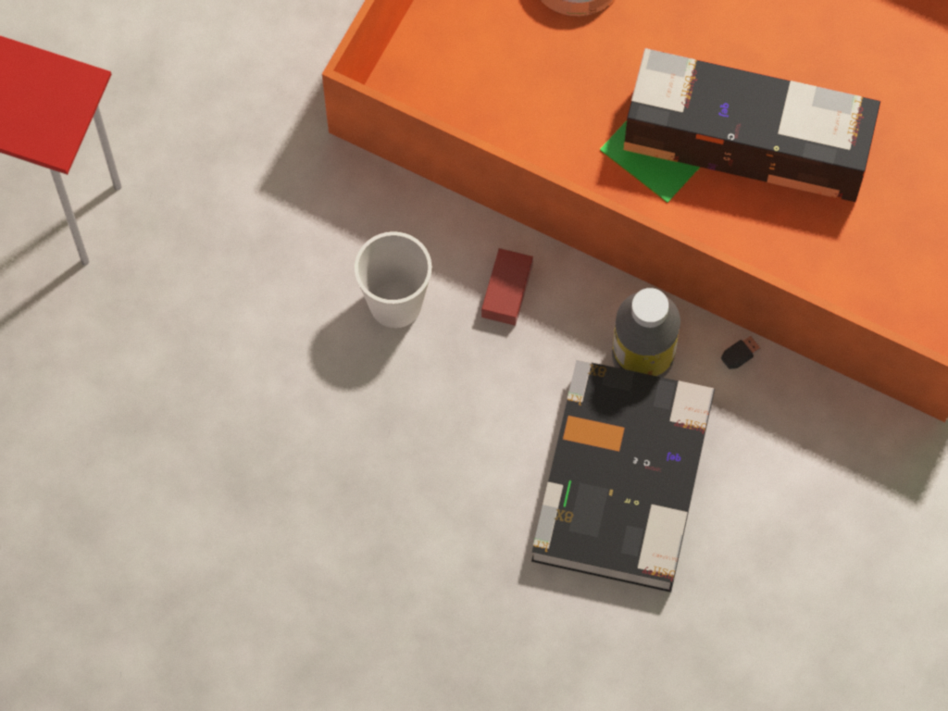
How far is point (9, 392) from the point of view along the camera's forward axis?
2538mm

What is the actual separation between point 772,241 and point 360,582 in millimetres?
473

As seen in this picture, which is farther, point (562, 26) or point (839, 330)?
point (562, 26)

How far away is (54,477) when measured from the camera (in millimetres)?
2511

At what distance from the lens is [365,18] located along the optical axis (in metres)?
2.533

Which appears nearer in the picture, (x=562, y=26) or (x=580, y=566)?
(x=580, y=566)

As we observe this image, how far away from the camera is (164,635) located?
2.462 m

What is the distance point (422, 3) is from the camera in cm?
266.4

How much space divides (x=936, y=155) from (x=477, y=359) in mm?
450

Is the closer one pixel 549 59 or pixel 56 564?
pixel 56 564

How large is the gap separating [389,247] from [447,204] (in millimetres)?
105

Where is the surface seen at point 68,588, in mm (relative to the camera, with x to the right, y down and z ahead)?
(-341, 196, 2477)

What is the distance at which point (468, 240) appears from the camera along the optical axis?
258.6 cm

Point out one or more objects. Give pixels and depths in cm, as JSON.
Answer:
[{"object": "box", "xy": [751, 125], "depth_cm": 254.3}, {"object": "cup", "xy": [393, 277], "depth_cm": 256.3}]

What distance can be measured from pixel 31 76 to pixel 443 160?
14.74 inches

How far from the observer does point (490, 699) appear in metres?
2.443

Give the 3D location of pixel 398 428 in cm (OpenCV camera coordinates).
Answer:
(-6.5, 6.2, 252.6)

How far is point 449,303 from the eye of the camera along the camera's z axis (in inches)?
101.01
